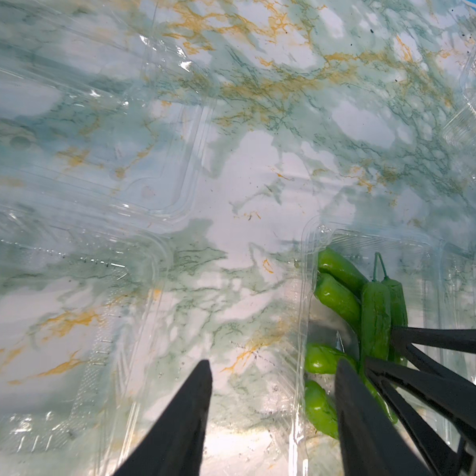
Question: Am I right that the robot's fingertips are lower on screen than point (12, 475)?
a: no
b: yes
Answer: a

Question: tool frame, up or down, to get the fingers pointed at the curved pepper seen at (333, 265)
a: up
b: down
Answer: b

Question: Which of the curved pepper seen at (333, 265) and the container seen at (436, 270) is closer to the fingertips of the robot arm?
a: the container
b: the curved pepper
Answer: b

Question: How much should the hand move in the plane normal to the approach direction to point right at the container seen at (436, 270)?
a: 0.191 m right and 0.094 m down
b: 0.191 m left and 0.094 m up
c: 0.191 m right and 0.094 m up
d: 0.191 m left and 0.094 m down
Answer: a

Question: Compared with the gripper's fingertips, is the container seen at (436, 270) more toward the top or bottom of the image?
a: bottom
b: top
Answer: b

